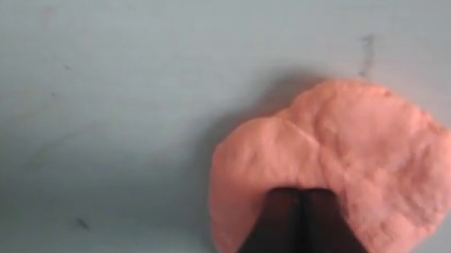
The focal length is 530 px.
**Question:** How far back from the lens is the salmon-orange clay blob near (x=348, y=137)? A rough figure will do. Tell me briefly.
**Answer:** Estimated at 11 centimeters.

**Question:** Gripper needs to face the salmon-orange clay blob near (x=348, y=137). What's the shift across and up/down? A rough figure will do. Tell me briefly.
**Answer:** 1 centimeter to the right and 2 centimeters up, roughly.

